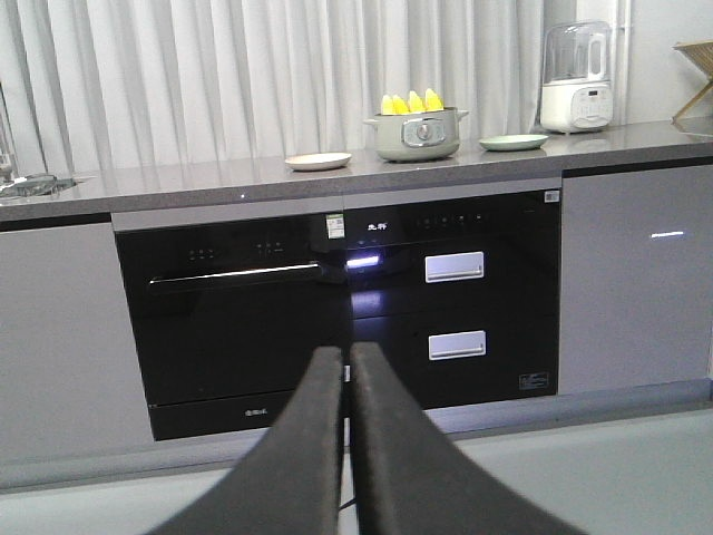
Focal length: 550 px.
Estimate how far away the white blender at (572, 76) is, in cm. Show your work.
Real size ≈ 21.3 cm
Opposite edges: (543, 76), (608, 76)
Size in pixels = 608 − 543 = 65 px
Depth = focal length × real size / size in pixels = 550 × 21.3 / 65 = 180.2 cm
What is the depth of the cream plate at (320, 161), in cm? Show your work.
Real size ≈ 18.2 cm
Opposite edges: (285, 161), (348, 161)
Size in pixels = 348 − 285 = 63 px
Depth = focal length × real size / size in pixels = 550 × 18.2 / 63 = 158.9 cm
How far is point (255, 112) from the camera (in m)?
1.951
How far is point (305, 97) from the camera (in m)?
1.961
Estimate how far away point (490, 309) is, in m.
1.543
